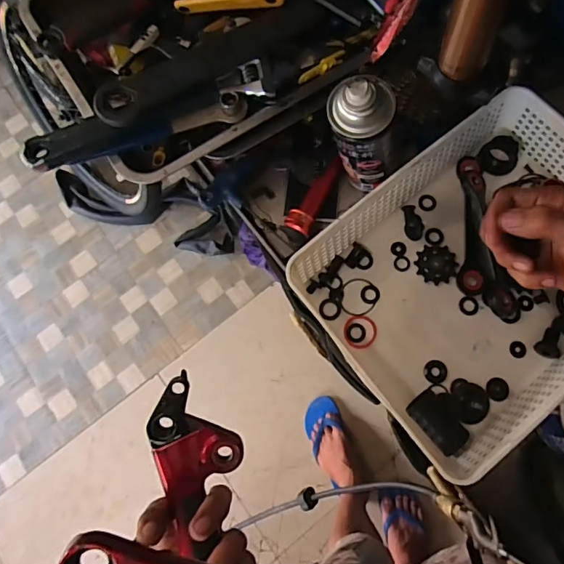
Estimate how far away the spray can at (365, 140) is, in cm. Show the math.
Opposite edges: (372, 75), (362, 192)
Real span ≈ 11.8 cm
Span in pixels = √((372 - 362)² + (192 - 75)²) = 117 px
Focal length ≈ 460 px
Depth = focal length × real span / span in pixels = 460 × 11.8 / 117 = 46.4 cm
